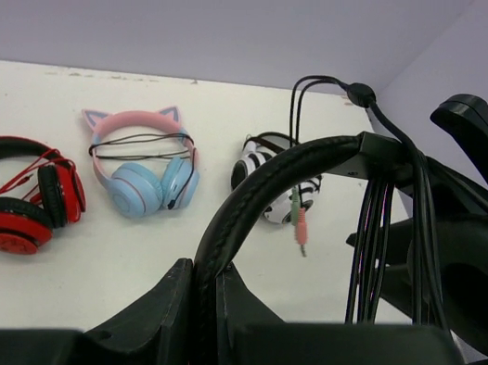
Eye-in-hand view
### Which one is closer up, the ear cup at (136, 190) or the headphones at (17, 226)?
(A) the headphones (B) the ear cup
A

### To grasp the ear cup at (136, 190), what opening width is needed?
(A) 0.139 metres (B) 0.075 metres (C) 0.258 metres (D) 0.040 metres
B

